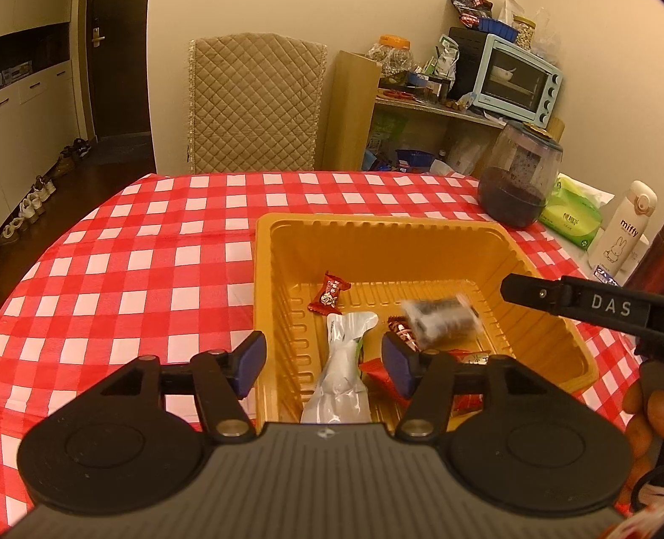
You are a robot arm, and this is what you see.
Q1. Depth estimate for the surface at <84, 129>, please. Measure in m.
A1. ~1.945 m.

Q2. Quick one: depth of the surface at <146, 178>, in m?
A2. ~0.413 m.

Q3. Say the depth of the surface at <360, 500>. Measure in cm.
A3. ~4.2 cm.

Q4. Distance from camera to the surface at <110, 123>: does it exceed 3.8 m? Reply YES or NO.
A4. NO.

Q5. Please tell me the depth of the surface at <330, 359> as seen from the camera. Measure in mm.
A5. ~227 mm.

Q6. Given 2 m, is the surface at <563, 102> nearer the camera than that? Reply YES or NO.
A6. YES.

